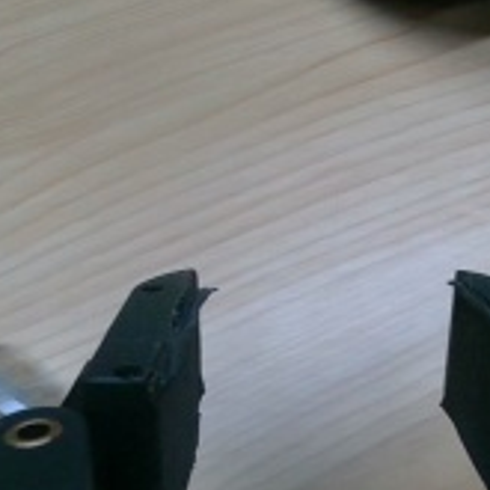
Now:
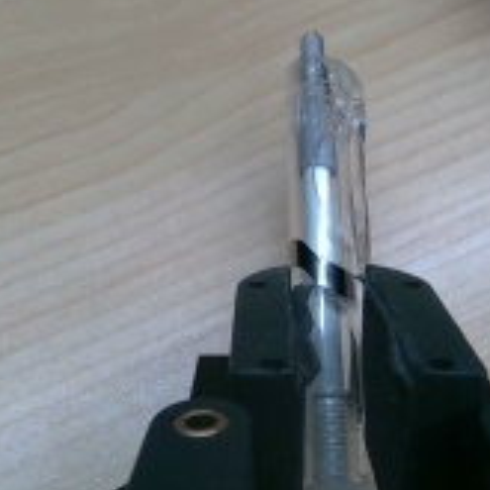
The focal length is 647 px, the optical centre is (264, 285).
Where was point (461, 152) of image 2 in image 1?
[256, 222]
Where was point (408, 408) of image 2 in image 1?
on the gripper
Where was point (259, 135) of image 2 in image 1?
[71, 208]
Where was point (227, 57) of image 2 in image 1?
[53, 134]
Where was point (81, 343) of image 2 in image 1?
out of view
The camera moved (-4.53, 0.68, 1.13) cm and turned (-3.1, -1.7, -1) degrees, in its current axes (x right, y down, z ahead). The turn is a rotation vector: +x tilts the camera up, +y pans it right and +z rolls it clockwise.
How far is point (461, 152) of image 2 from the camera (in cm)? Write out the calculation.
Match in image 1: (256, 222)
Lens distortion: small
Without the rotation = (256, 222) rotated by (3.1, 1.7, 1) degrees = (277, 186)
Shift in x = 277 - 461 = -184 px
Pixels from centre = 277 - 264 = 13 px
Depth = (focal length * move right - pixels from centre * move ahead) / shift = (647 * (-4.53) - 13 * 1.13) / (-184) = (-2930.91 - 14.69) / (-184) = -2945.6 / (-184) = 16.0 cm
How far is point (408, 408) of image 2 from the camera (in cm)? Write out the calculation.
Match in image 1: it moves with the camera, so can't triangulate
Depth ≈ 7.7 cm
